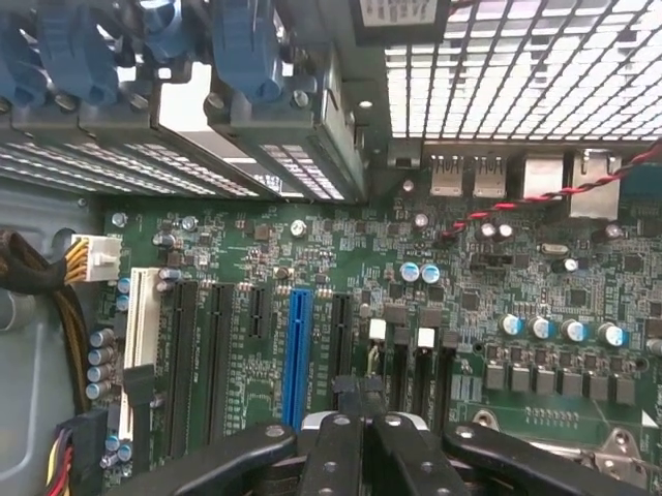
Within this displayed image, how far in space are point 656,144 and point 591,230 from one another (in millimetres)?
46

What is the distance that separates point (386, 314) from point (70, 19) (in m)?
0.15

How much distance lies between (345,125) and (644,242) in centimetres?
14.7

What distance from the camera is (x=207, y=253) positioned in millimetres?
211

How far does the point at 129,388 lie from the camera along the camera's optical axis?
0.19 metres

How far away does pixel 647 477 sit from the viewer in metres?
0.17

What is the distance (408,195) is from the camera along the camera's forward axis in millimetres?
193

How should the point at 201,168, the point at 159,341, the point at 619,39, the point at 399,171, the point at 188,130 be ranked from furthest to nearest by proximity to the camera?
the point at 159,341, the point at 399,171, the point at 201,168, the point at 188,130, the point at 619,39

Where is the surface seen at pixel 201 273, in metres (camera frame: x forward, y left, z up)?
(0.211, 0.067, -0.010)

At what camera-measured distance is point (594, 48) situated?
0.289 feet

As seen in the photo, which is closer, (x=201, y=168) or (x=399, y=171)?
(x=201, y=168)

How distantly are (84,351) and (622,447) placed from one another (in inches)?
10.20

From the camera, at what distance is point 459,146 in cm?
15.8

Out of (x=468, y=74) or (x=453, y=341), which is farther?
(x=453, y=341)

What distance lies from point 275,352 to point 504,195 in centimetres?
12.9

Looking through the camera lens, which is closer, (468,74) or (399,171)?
(468,74)

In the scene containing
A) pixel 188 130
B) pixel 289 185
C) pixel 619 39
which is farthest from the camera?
pixel 289 185

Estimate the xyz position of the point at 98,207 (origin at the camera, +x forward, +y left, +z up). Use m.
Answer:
(0.223, 0.127, 0.025)

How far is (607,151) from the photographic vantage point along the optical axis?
150 millimetres

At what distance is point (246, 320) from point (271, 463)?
11.9 centimetres

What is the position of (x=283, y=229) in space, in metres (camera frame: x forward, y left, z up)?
(0.204, 0.023, 0.012)

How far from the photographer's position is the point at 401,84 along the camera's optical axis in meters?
0.11

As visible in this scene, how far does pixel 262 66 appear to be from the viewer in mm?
81
